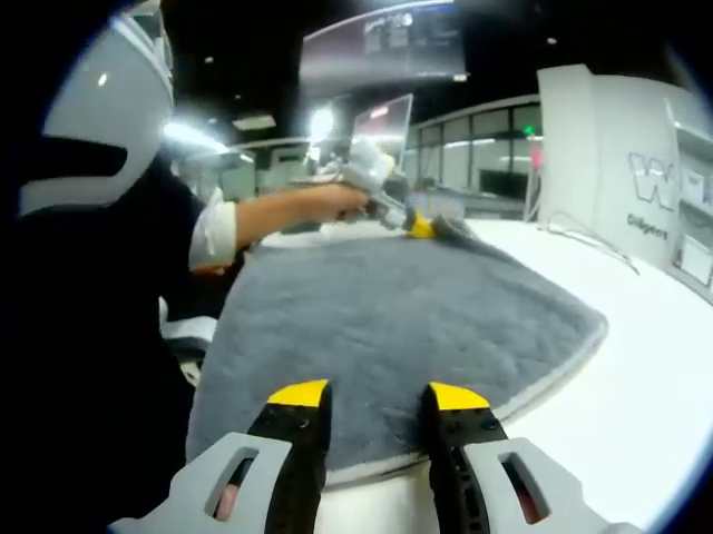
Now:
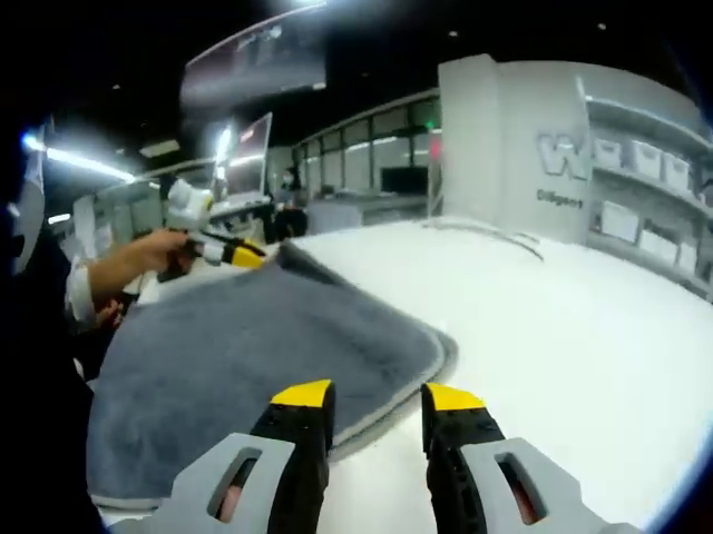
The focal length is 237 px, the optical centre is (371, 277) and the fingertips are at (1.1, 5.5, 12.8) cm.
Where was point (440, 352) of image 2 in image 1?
[597, 331]
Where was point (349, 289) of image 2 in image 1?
[517, 265]
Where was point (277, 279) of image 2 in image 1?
[436, 249]
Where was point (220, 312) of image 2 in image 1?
[383, 268]
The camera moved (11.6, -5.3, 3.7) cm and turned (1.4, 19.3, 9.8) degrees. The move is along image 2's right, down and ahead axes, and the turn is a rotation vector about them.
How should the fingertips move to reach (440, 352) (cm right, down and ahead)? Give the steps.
Same point in image 1: (597, 331)
Lens distortion: too large to triangulate
Estimated depth: about 18.9 cm
Right of the camera: about 5.8 cm
Down from the camera: about 6.4 cm
From the fingertips = (right, down, depth) - fingertips = (5.8, 6.4, 18.9) - (1.1, 5.5, 12.8) = (4.7, 0.9, 6.1) cm
Between the fingers? no
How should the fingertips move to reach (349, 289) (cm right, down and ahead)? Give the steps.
Same point in image 1: (517, 265)
Lens distortion: too large to triangulate
Estimated depth: about 29.5 cm
Right of the camera = (x - centre x) * depth / focal length = (349 - 371) * 29.5 / 237 = -2.7 cm
Down from the camera = (y - centre y) * depth / focal length = (289 - 277) * 29.5 / 237 = 1.5 cm
From the fingertips = (right, down, depth) - fingertips = (-2.7, 1.5, 29.5) - (1.1, 5.5, 12.8) = (-3.8, -4.0, 16.7) cm
Between the fingers? no
